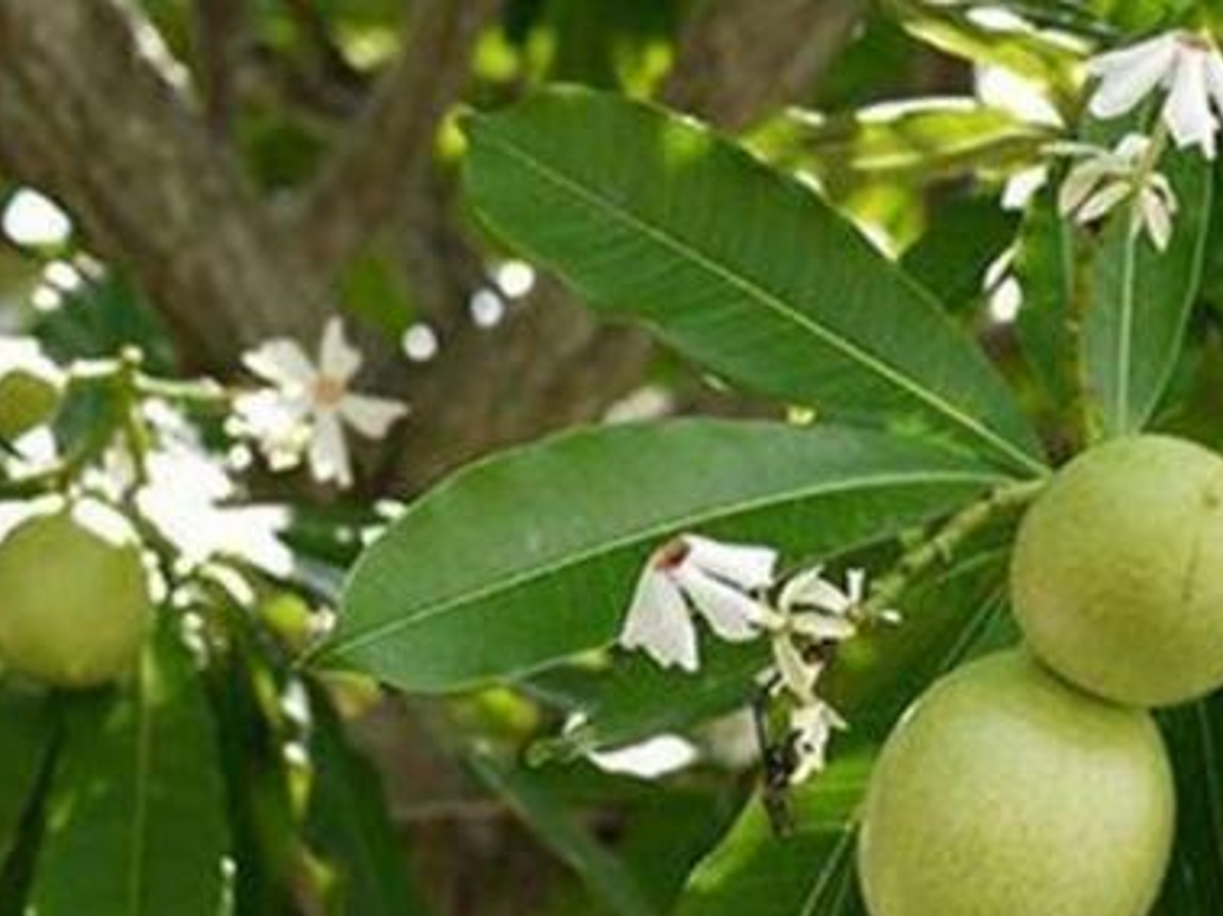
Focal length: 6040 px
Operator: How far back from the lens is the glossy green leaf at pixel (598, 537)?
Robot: about 53.9 in
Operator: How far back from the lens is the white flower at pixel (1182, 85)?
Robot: about 54.9 in
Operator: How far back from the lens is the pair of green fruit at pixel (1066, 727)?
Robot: about 52.7 in
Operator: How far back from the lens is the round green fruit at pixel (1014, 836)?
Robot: about 52.0 in
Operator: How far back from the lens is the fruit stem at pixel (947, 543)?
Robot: about 54.8 in
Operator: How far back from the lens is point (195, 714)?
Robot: about 68.1 in
